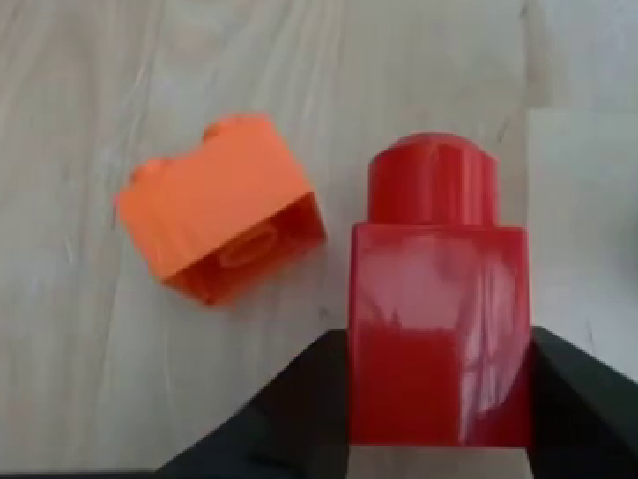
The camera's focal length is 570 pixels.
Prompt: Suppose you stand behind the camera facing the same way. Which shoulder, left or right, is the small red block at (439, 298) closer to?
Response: right

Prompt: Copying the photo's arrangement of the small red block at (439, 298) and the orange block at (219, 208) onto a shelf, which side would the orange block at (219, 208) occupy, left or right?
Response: left

